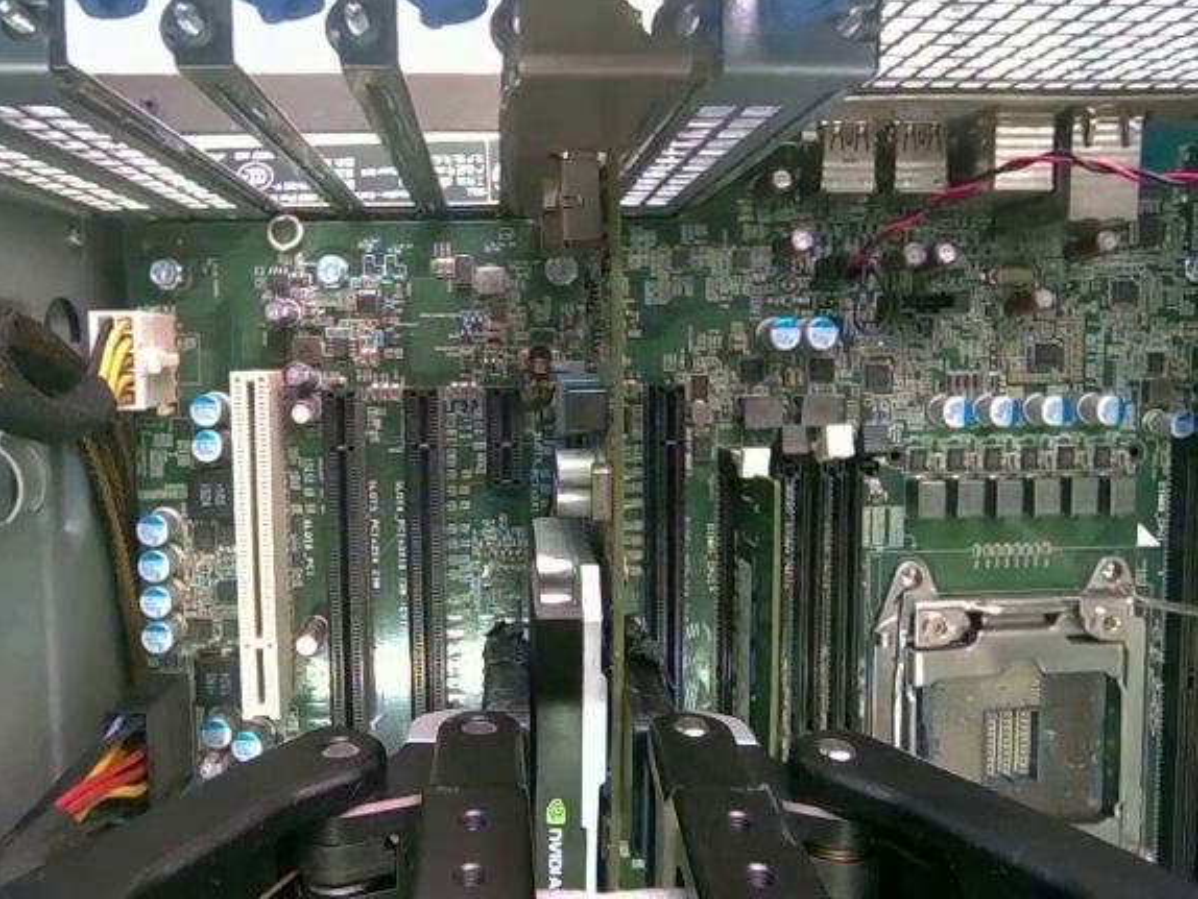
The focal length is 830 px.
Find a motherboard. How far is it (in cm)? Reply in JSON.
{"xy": [894, 472], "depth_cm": 21.7}
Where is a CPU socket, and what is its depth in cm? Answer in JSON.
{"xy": [1015, 691], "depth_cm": 22.0}
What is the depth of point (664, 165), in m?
0.16
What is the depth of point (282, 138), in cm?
13.8
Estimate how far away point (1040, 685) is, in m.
0.22
